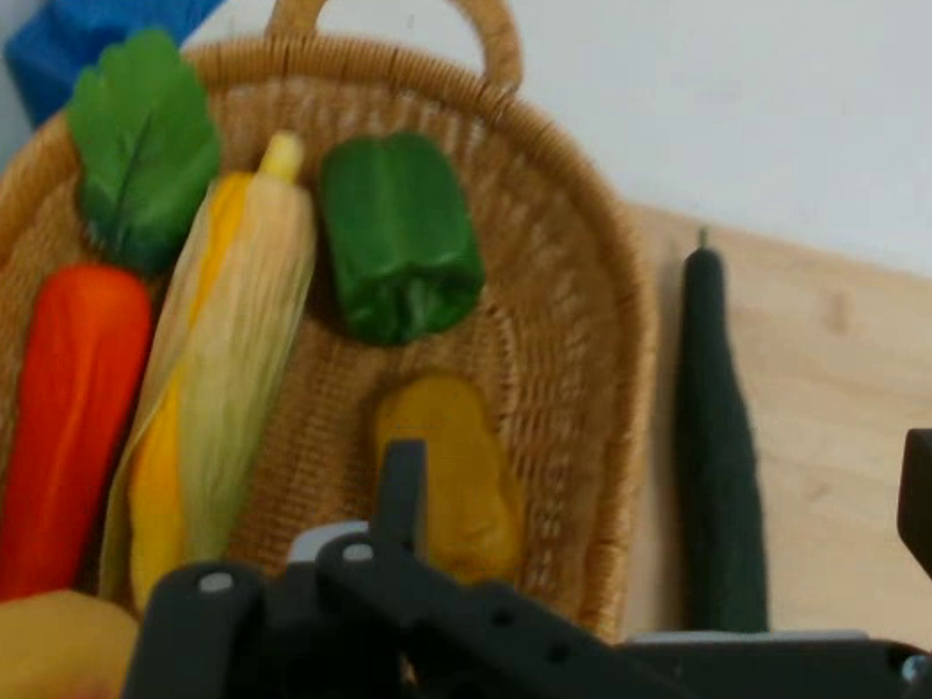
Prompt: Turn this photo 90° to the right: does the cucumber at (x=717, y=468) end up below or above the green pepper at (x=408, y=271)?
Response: Below.

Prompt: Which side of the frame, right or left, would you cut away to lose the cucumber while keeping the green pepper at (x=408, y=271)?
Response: Right.

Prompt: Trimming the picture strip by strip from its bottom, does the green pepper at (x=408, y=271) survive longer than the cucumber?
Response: Yes.

